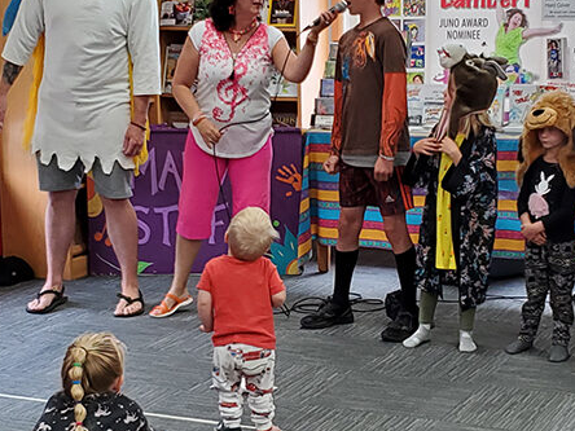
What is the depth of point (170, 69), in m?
7.324
